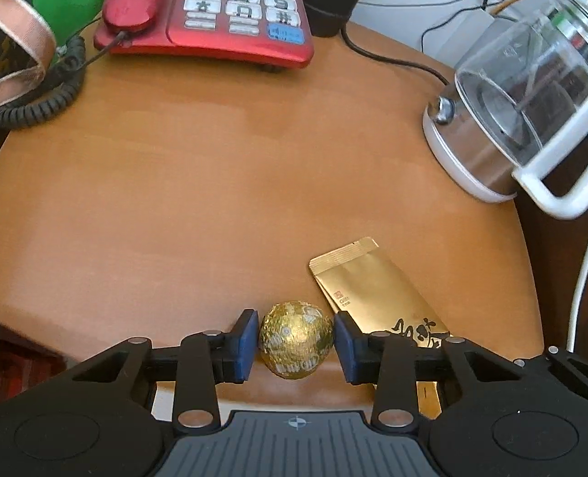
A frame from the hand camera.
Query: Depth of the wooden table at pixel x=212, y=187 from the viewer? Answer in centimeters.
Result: 21.3 centimeters
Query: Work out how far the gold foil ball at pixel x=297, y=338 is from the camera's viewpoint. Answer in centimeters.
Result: 13.8 centimeters
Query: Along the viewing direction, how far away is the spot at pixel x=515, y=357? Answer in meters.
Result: 0.245 meters
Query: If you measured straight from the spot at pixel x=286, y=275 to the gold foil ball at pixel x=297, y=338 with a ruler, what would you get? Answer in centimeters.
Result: 7.0 centimeters
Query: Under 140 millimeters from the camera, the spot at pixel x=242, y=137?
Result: nope
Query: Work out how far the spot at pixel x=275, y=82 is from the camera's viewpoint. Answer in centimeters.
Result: 27.5 centimeters
